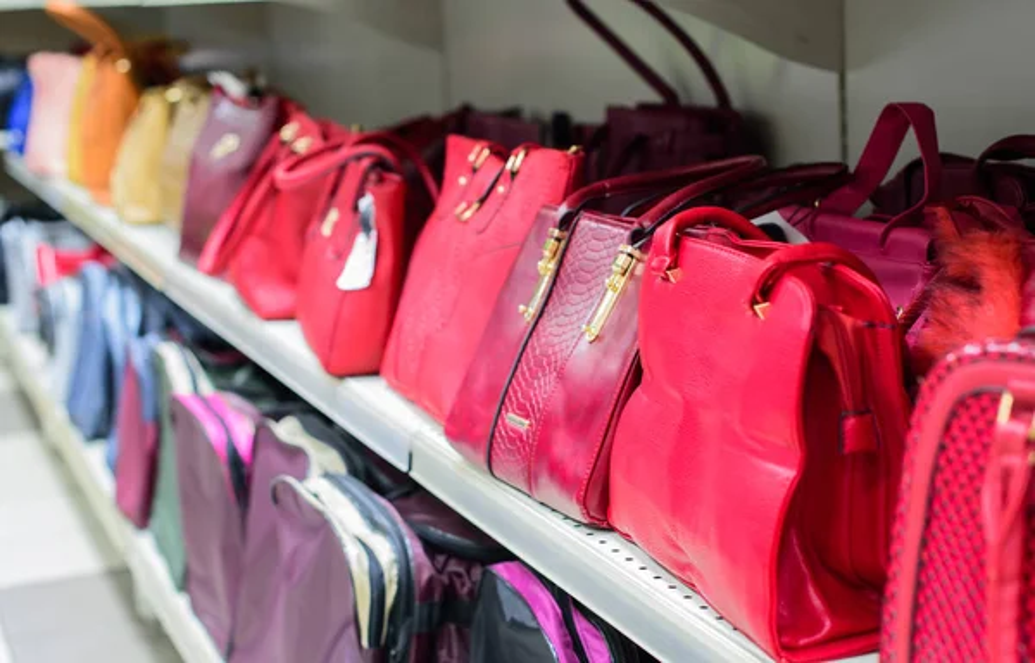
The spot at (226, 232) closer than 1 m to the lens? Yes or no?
No

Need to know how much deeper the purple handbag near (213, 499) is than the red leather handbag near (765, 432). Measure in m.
It's 0.89 m deeper.

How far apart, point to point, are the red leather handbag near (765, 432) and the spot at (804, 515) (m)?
Approximately 0.08 m.

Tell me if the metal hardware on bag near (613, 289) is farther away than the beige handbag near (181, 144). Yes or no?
No

